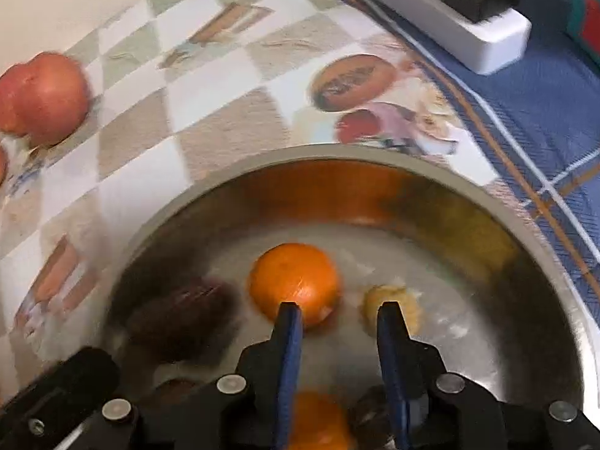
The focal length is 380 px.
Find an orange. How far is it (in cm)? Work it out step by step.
Pixel: (288, 273)
Edge pixels: (250, 275), (339, 291)
Size in the image = sqrt((339 - 250)^2 + (291 - 275)^2) = 90 px
Actual size: about 3.8 cm
Distance = focal length * actual size / size in the image = 380 * 3.8 / 90 = 16.0 cm
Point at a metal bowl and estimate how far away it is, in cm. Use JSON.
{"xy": [390, 217], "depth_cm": 17.3}
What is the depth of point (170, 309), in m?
0.157
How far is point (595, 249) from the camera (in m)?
0.151
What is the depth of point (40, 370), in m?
0.182
